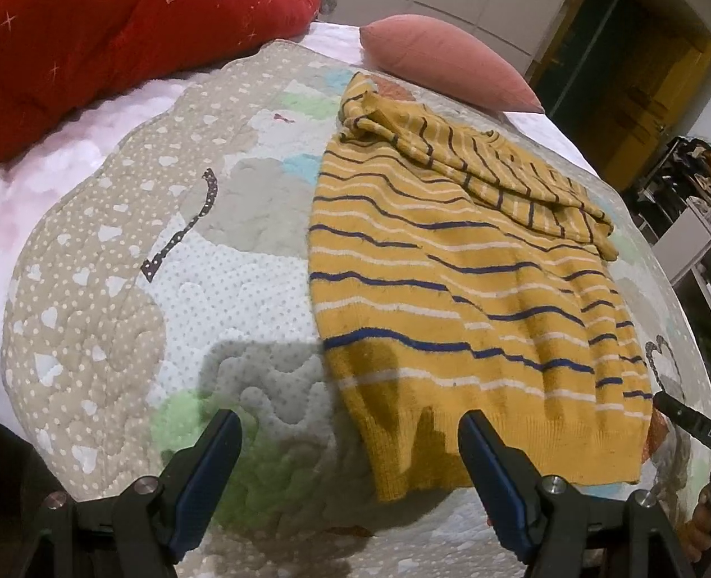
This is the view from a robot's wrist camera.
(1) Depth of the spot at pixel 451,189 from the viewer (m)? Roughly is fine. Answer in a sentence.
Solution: The camera is separated from the spot at pixel 451,189 by 0.31 metres.
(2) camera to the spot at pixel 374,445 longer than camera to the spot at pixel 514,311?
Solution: Nope
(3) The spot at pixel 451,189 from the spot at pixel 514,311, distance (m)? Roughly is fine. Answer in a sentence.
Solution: The straight-line distance between the spot at pixel 451,189 and the spot at pixel 514,311 is 0.14 metres.
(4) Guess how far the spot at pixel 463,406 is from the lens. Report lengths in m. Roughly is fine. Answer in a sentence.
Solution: The distance between the lens and the spot at pixel 463,406 is 0.16 metres.
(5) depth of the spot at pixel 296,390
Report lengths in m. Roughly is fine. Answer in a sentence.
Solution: The spot at pixel 296,390 has a depth from the camera of 0.16 metres.
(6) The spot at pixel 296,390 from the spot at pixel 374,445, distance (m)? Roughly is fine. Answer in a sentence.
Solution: A string stretched from the spot at pixel 296,390 to the spot at pixel 374,445 would measure 0.05 metres.
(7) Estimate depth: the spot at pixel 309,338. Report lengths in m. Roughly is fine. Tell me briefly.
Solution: The depth of the spot at pixel 309,338 is 0.18 metres.
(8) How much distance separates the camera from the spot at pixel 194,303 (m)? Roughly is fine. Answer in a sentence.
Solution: Looking through the camera, the spot at pixel 194,303 is about 0.17 metres away.
